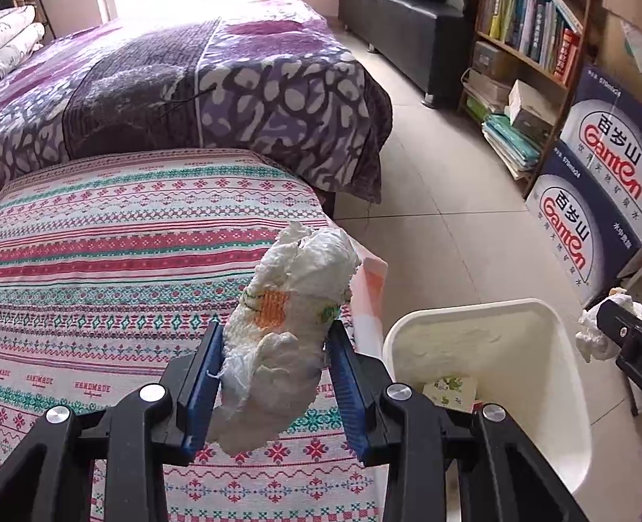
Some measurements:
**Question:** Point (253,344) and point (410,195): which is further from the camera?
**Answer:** Point (410,195)

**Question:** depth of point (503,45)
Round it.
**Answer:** About 74 centimetres

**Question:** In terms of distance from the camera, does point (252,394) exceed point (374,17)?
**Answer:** No

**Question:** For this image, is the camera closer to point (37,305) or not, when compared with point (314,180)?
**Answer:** Yes

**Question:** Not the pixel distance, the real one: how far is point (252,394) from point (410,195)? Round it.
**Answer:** About 77 centimetres

